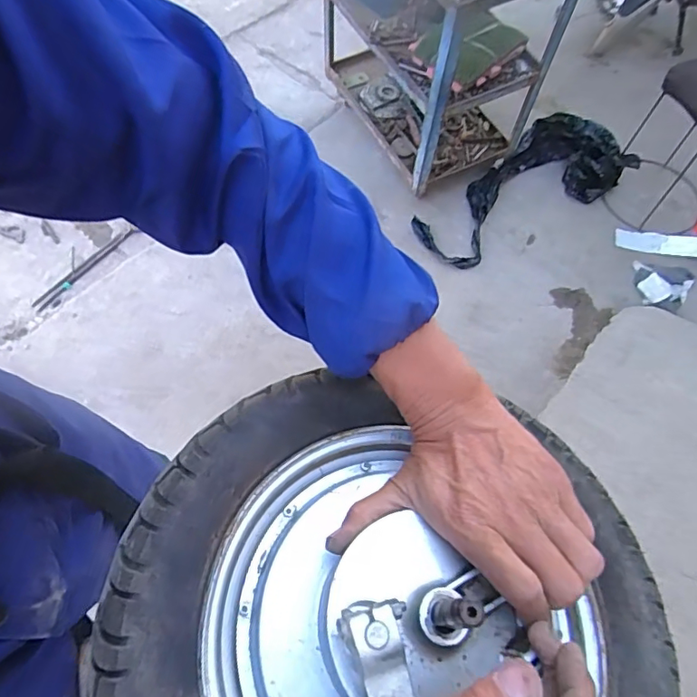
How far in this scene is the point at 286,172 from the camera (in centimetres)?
32.8

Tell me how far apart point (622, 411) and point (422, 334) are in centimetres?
132.2

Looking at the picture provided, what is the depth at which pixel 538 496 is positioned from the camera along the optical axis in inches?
12.64

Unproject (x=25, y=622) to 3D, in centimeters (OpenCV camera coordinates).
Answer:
(-23.3, 19.8, 38.3)

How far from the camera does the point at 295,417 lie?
15.60 inches

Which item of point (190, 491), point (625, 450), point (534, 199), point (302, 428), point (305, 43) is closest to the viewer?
point (190, 491)

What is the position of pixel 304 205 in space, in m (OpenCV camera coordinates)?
(-0.028, -0.090, 0.333)

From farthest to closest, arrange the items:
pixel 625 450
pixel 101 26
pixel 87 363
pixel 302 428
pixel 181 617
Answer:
pixel 87 363 > pixel 625 450 > pixel 302 428 > pixel 181 617 > pixel 101 26

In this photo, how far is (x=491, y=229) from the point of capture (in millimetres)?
1833

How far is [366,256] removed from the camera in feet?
1.132

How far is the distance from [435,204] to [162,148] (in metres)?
1.636

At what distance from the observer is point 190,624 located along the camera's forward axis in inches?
12.44

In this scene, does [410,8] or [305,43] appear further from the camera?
[305,43]

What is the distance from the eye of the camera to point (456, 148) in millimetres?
1859

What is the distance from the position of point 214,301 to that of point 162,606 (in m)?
1.437

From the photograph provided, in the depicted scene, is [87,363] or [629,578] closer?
[629,578]

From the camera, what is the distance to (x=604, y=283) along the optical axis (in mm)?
1751

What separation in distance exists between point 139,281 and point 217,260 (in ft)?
0.843

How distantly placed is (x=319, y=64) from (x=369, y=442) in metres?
2.050

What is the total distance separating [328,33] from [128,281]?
112.2 cm

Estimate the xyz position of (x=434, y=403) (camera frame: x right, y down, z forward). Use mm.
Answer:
(58, 37, 359)

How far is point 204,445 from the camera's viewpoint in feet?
1.224

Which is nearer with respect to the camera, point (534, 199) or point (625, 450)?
point (625, 450)
